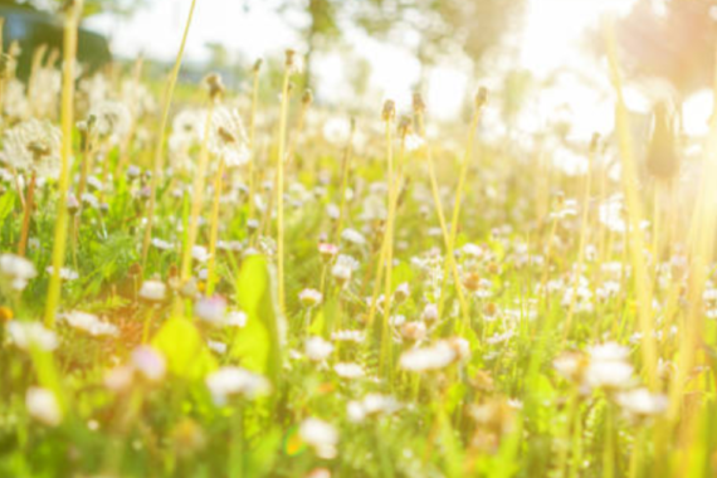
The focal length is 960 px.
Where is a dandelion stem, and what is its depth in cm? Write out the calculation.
Location: (634, 220)
Opposite edges: (611, 24), (654, 389)
Apparent size = √((654 − 611)² + (389 − 24)²) = 368 px
Real size ≈ 13.8 cm
Distance from the camera = focal length × real size ÷ apparent size = 960 × 13.8 ÷ 368 = 36.0 cm
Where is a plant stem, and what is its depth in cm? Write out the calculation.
Location: (281, 185)
Opposite edges: (281, 313), (288, 59)
Apparent size = √((288 − 281)² + (313 − 59)²) = 254 px
Real size ≈ 11.4 cm
Distance from the camera = focal length × real size ÷ apparent size = 960 × 11.4 ÷ 254 = 43.1 cm
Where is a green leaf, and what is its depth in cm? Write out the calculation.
Location: (259, 320)
Opposite edges: (253, 255), (274, 383)
Apparent size = √((274 − 253)² + (383 − 255)²) = 130 px
Real size ≈ 5.1 cm
Distance from the camera = focal length × real size ÷ apparent size = 960 × 5.1 ÷ 130 = 37.7 cm
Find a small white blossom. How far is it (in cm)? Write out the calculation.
Location: (235, 384)
Opposite edges: (206, 385), (268, 384)
Apparent size = √((268 − 206)² + (385 − 384)²) = 62 px
Real size ≈ 2.0 cm
Distance from the camera = focal length × real size ÷ apparent size = 960 × 2.0 ÷ 62 = 31.0 cm
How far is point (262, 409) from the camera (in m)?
0.36
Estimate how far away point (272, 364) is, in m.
0.38
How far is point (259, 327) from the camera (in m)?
0.38
